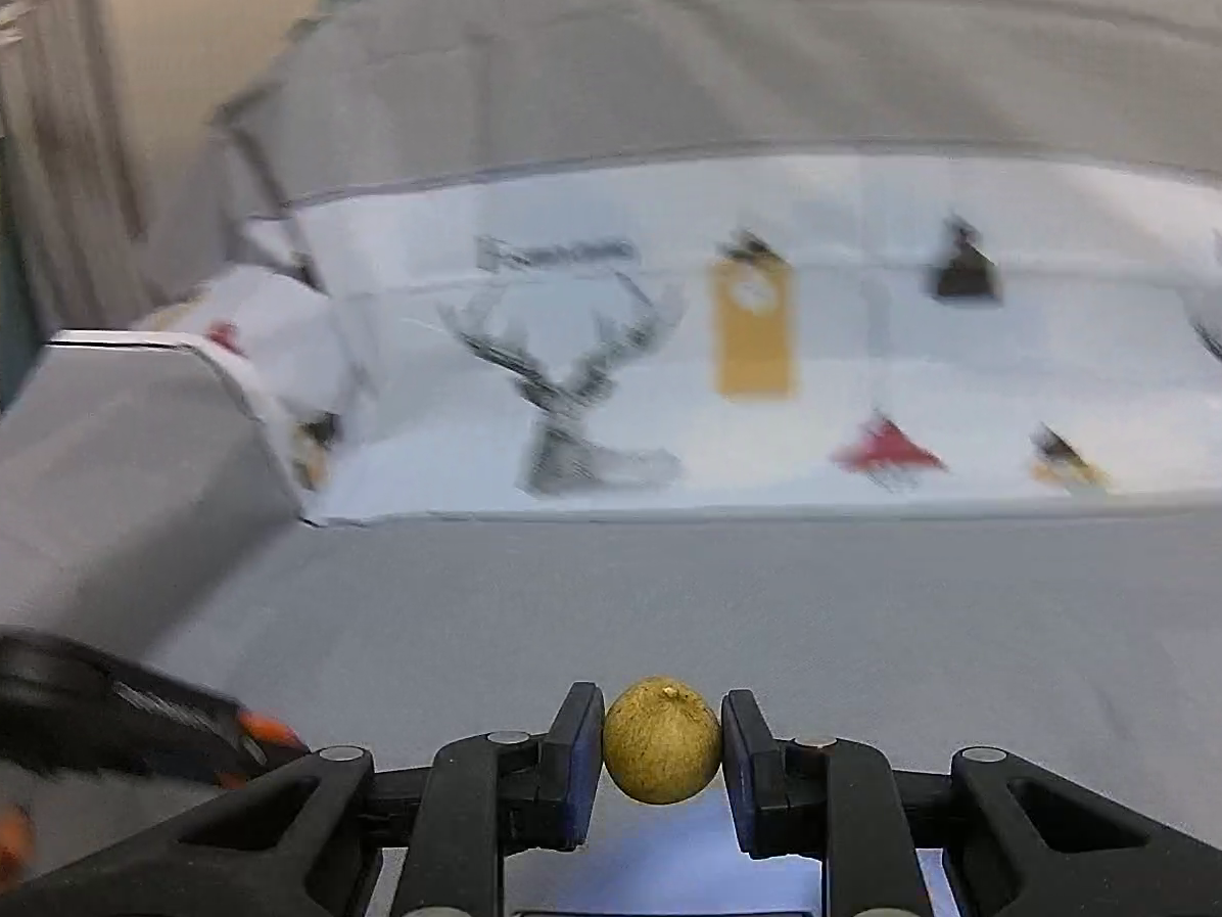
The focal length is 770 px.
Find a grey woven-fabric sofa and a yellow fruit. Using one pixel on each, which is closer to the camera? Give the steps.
Grey woven-fabric sofa: pixel (1030, 659), depth ~ 38.4 cm
Yellow fruit: pixel (662, 741), depth ~ 12.7 cm
Comparison: 12.7 < 38.4
Closer: yellow fruit
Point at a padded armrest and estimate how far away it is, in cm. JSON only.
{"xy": [131, 445], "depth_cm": 41.0}
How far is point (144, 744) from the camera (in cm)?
18.3
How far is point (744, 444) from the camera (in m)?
0.58
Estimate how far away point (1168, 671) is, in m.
0.36
